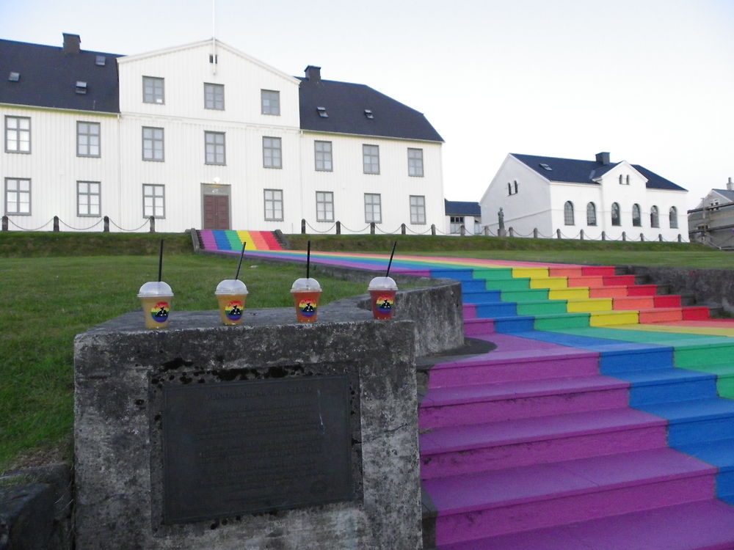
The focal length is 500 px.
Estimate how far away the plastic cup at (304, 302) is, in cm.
266.0
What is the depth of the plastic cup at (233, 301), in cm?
257.6
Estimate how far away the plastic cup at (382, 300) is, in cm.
273.2
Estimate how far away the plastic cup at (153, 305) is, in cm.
248.4
